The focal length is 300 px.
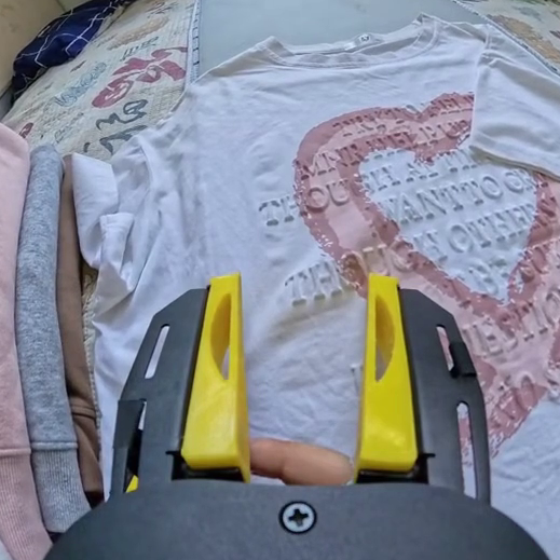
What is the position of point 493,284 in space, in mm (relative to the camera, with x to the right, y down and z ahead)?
(288, 4, 344)

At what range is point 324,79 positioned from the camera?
0.596 meters

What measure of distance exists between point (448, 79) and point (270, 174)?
47.8 centimetres

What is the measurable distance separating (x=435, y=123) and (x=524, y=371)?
1.500 ft

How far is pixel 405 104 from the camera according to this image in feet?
1.698

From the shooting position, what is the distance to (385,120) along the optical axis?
50.6 cm

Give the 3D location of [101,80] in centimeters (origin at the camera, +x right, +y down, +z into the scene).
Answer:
(-76.6, -84.1, 100.0)

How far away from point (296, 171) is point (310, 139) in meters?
0.081

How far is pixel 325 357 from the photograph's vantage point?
359mm

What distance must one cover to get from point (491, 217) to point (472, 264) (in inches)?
3.80

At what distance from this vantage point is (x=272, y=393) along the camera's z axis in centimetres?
35.8

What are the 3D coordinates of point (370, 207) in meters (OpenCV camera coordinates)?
(0.135, -0.110, 0.433)

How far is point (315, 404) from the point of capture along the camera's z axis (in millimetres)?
341

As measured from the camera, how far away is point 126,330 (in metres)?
0.452

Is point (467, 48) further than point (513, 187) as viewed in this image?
Yes

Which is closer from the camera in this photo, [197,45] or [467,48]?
[467,48]

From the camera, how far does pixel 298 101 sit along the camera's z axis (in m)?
0.578

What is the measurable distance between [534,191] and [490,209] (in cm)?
11.1

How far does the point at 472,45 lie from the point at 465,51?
5.0cm

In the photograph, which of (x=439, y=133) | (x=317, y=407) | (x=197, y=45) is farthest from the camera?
(x=197, y=45)

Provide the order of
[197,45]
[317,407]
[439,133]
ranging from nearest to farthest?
[317,407]
[439,133]
[197,45]

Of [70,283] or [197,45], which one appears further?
[197,45]

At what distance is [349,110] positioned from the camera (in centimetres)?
53.6
